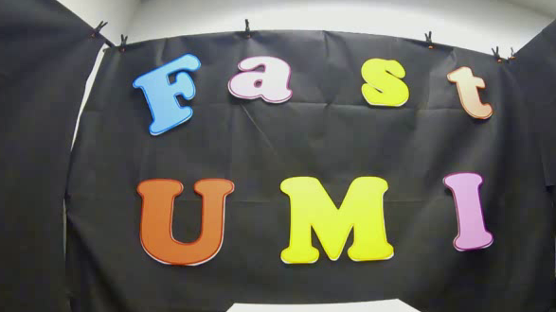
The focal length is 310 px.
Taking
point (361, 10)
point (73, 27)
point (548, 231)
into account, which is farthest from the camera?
point (361, 10)

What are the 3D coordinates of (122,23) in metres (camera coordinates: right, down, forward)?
(-1.023, -1.060, 1.658)

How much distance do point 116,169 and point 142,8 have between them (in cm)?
155.8

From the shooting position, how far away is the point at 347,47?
1130mm

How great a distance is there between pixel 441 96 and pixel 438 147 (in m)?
0.268

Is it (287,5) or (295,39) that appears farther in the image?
(287,5)

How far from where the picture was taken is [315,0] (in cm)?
164.1

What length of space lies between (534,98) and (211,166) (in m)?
1.311

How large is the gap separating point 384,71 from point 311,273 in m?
0.875

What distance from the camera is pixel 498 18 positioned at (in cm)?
134.6

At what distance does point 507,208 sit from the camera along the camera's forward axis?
0.823 meters

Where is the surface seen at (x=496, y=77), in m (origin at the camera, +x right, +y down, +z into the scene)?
(0.970, -0.461, 1.074)

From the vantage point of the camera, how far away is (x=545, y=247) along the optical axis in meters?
0.719

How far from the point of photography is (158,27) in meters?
1.632

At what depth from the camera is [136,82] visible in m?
1.041

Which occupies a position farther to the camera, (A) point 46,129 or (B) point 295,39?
(B) point 295,39

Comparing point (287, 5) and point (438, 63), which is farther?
point (287, 5)

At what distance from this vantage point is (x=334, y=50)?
1.123 metres

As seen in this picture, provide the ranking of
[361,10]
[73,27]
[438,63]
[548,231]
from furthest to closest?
[361,10]
[438,63]
[73,27]
[548,231]

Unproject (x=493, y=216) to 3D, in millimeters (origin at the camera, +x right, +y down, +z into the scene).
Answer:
(736, 200, 828)

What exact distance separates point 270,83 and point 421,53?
0.676m

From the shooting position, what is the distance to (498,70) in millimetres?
1090

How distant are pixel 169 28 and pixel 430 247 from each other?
1.836m
